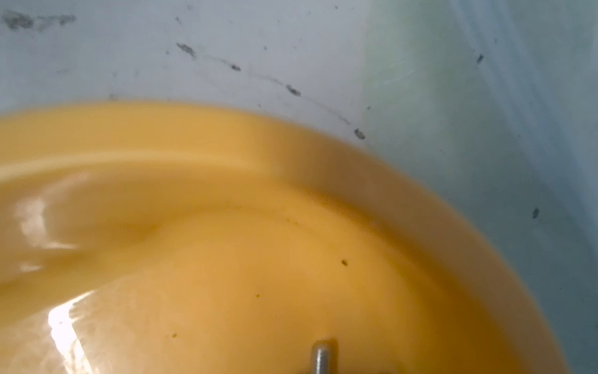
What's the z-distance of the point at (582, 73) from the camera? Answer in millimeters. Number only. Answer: 112
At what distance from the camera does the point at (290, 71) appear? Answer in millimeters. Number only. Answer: 104
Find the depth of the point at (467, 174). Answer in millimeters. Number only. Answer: 107
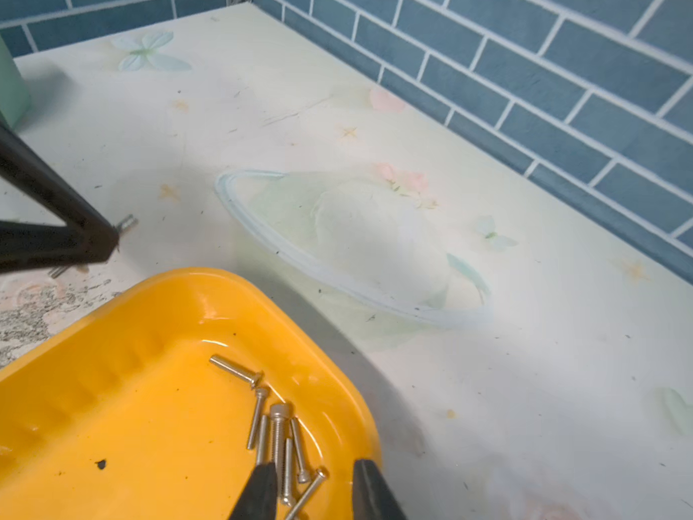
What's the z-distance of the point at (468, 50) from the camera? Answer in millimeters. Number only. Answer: 457
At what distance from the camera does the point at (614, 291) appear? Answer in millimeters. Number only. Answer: 370
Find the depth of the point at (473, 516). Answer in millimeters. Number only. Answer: 215
